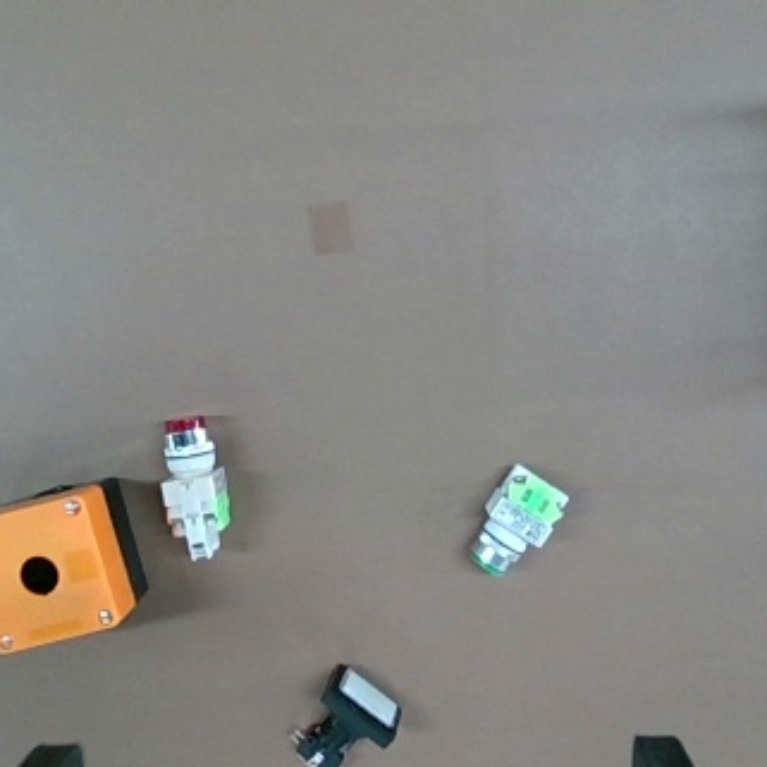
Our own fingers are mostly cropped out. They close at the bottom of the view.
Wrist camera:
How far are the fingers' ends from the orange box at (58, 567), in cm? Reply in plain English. The orange box at (58, 567) lies roughly 39.7 cm from the fingertips.
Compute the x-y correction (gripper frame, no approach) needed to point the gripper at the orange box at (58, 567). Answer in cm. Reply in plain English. The alignment correction needed for the orange box at (58, 567) in gripper coordinates is 19.2 cm left and 5.4 cm down.
